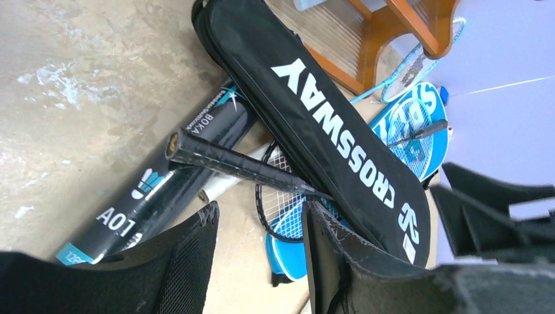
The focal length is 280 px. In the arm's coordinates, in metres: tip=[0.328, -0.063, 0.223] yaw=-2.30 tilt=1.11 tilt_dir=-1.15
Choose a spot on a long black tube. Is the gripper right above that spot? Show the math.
Long black tube: pixel (158, 190)
Where the gripper would land: (169, 202)
Offset right in the image ≈ -0.011 m
Offset up in the image ≈ 0.011 m
Image right, in the arm's axes = (cos(yaw), sin(yaw)) = (cos(-2.30), sin(-2.30)) = (-0.666, -0.746)
Image up, in the arm's axes = (-sin(yaw), cos(yaw)) = (0.746, -0.666)
Move = offset right × image right + offset up × image up = -0.011 × (-0.666, -0.746) + 0.011 × (0.746, -0.666) = (0.016, 0.001) m
New position = tip + move = (0.328, -0.063) + (0.016, 0.001) = (0.344, -0.062) m
Length of the move = √(0.016² + 0.001²) = 0.016 m
Lined up (within 0.02 m)? 0.016 < 0.02, so yes
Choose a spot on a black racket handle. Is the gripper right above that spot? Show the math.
Black racket handle: pixel (190, 150)
Where the gripper would land: (169, 202)
Offset right in the image ≈ 0.004 m
Offset up in the image ≈ 0.045 m
Image right, in the arm's axes = (cos(yaw), sin(yaw)) = (cos(-2.30), sin(-2.30)) = (-0.666, -0.746)
Image up, in the arm's axes = (-sin(yaw), cos(yaw)) = (0.746, -0.666)
Move = offset right × image right + offset up × image up = 0.004 × (-0.666, -0.746) + 0.045 × (0.746, -0.666) = (0.031, -0.033) m
New position = tip + move = (0.328, -0.063) + (0.031, -0.033) = (0.359, -0.096) m
Length of the move = √(0.031² + (-0.033)²) = 0.045 m
Lined up (within 0.02 m)? 0.045 ≥ 0.02, so no
